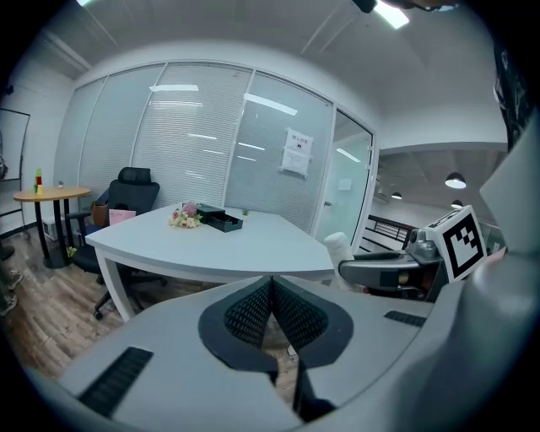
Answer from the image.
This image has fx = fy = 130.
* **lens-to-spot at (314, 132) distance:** 4.5 ft
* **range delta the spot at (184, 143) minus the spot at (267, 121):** -0.6 ft
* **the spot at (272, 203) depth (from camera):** 4.7 ft
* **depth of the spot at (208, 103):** 3.3 ft
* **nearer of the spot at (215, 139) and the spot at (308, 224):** the spot at (215, 139)
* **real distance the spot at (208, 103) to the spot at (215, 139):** 1.4 ft
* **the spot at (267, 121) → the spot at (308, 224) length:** 4.3 ft
